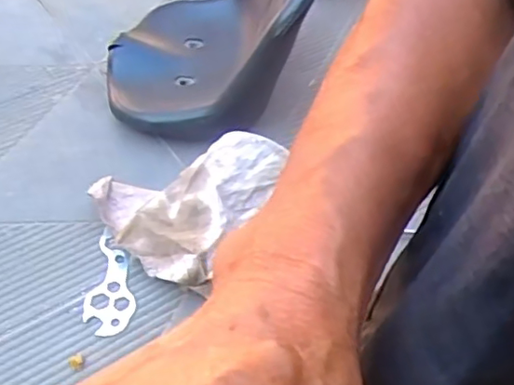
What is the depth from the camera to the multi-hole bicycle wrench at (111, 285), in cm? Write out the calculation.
Opposite edges: (106, 228), (98, 336)
Physical span parallel to the image plane: about 9.9 cm
Apparent span = sqrt((106 - 98)^2 + (336 - 228)^2) = 108 px
Focal length: about 590 px
Distance from the camera = focal length * physical span / apparent span = 590 * 9.9 / 108 = 54.1 cm
